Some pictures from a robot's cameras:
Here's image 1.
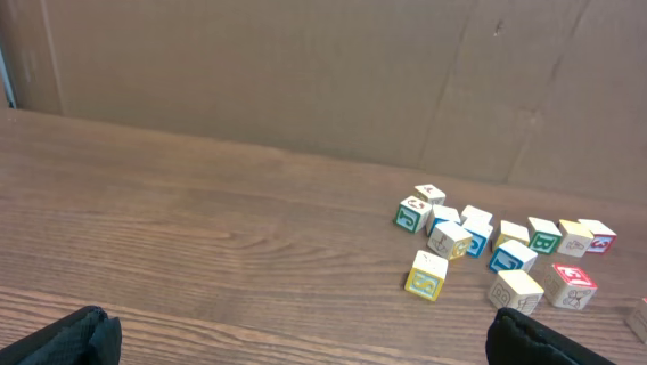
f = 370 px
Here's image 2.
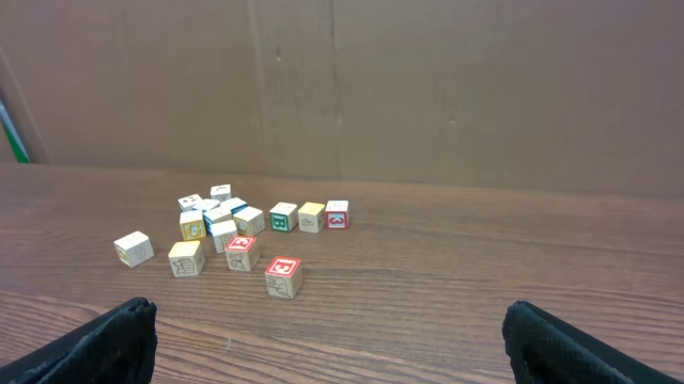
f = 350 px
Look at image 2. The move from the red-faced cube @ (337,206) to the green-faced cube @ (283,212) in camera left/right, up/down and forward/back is 7.6 cm to the left, 0.9 cm down and 0.4 cm back.
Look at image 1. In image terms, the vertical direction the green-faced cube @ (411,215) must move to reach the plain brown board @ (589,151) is up.
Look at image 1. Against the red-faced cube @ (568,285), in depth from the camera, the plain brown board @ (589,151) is farther.
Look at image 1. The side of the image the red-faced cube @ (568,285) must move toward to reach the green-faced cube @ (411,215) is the left.
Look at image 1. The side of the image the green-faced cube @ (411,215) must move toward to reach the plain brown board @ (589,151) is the right.
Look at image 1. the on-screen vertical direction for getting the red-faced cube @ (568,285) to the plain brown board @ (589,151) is up
